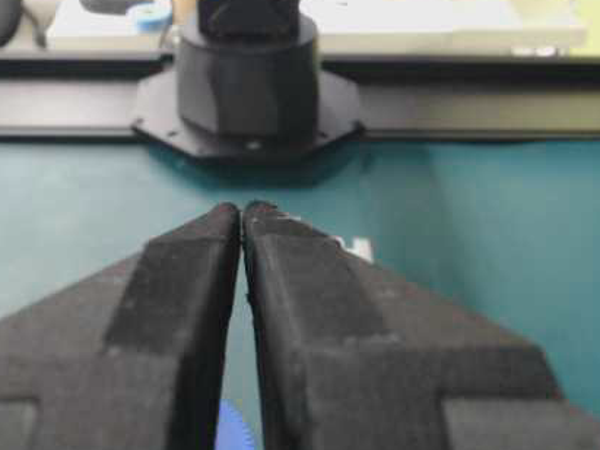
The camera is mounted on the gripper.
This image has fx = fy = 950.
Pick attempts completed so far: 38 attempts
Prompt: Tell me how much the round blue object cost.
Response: I can't tell its price from a photo.

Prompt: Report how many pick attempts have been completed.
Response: 38 attempts

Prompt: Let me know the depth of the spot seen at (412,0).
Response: Approximately 1.163 metres

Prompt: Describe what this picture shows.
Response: Dark gripper fingers extend over a teal surface with a partly hidden round blue object below, and a black cylindrical base stands by a rail at the back.

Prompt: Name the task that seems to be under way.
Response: Possibly reaching for an object on the table

